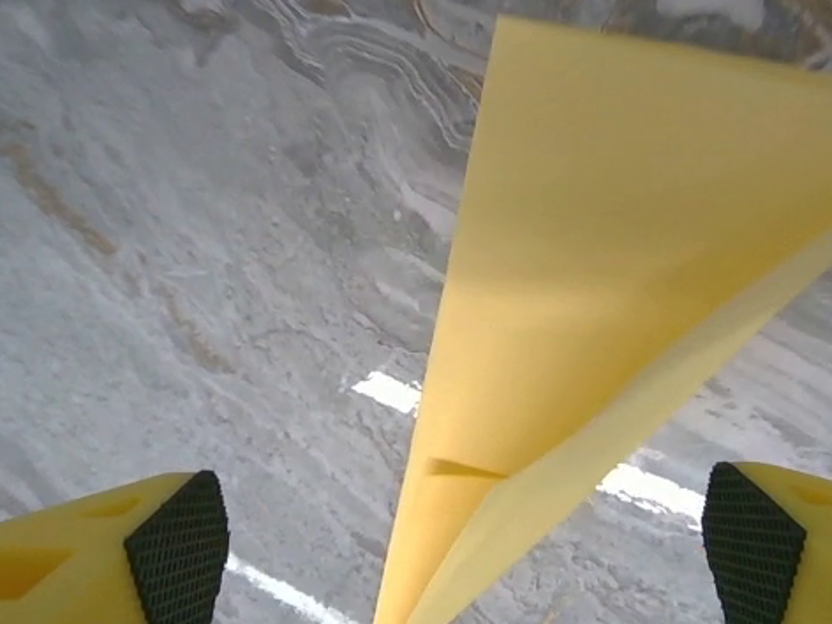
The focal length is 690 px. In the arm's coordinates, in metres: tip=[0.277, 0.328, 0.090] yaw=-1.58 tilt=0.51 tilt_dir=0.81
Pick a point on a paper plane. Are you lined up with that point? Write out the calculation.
Paper plane: at (631, 275)
Going straight down, the gripper lands at: (580, 364)
Gap right in the image ≈ 0.011 m
Gap up in the image ≈ 0.021 m
Image right, in the arm's axes = (cos(yaw), sin(yaw)) = (cos(-1.58), sin(-1.58)) = (-0.009, -1.000)
Image up, in the arm's axes = (-sin(yaw), cos(yaw)) = (1.000, -0.009)
Move = gap right · image right + gap up · image up = 0.011 · (-0.009, -1.000) + 0.021 · (1.000, -0.009) = (0.021, -0.011) m
Goal = tip + move = (0.277, 0.328) + (0.021, -0.011) = (0.298, 0.317) m
Distance to move = √(0.021² + (-0.011)²) = 0.024 m
Lined up (within 0.02 m)? 0.024 ≥ 0.02, so no
